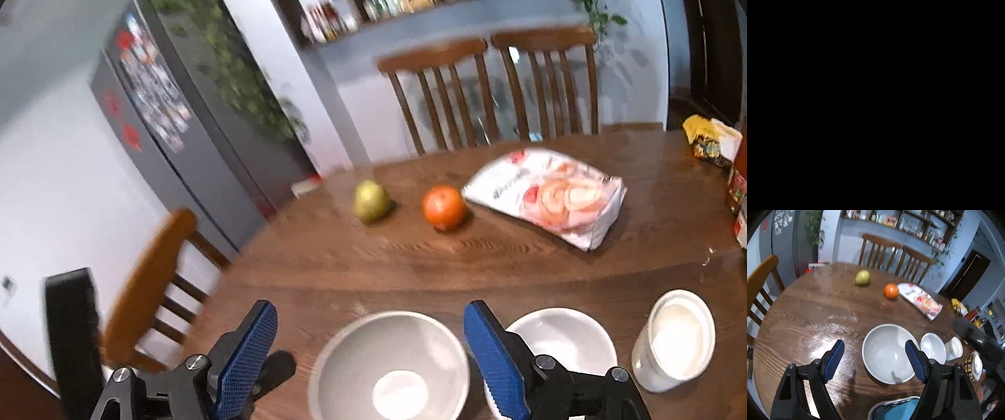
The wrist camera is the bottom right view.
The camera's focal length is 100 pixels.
Input: Looking at the picture, what's the actual width of the pear at 862,277?
Output: about 5.7 cm
Input: Estimate the distance between the camera and the smaller white bowl at 933,347.
Output: about 27.9 cm
Input: Looking at this photo, is the pear at 862,277 or the large grey bowl at 889,353 farther from where the picture was taken?
Output: the pear
Input: Could you figure out which of the round wooden table at 811,310 and the snack bag at 921,300 is farther away?
Output: the snack bag
